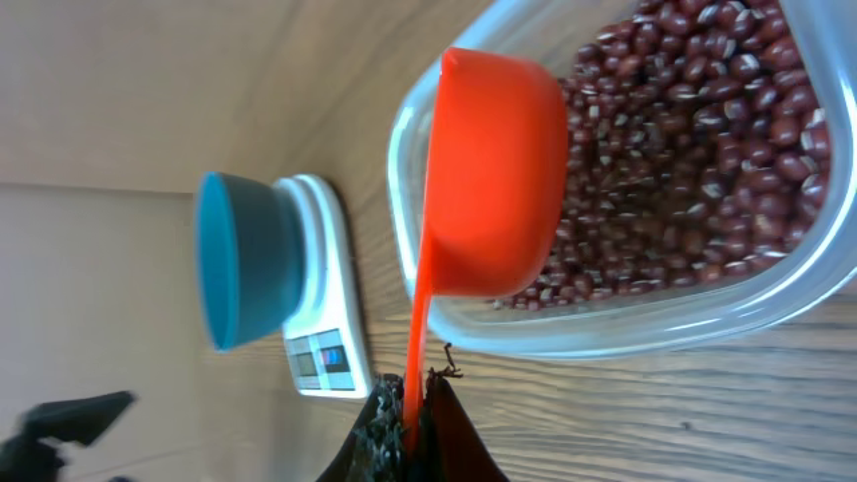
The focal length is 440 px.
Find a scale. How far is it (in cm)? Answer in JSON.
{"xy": [323, 332], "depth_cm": 40.4}
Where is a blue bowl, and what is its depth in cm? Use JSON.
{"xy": [248, 226], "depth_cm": 34.5}
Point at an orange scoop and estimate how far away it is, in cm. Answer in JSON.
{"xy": [498, 147], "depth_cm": 9.0}
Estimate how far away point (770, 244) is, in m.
0.117
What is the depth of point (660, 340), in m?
0.113
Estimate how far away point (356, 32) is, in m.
0.383
